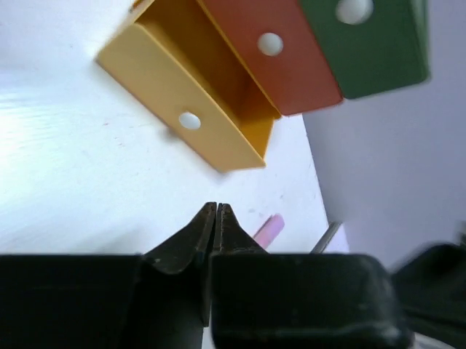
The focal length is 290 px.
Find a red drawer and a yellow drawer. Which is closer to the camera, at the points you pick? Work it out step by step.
Red drawer: at (295, 78), depth ≈ 27.9 cm
Yellow drawer: at (170, 58), depth ≈ 22.3 cm
Comparison: 22.3 < 27.9
Closer: yellow drawer
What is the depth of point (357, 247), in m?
0.642
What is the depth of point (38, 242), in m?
0.203
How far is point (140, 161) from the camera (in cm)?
27.3
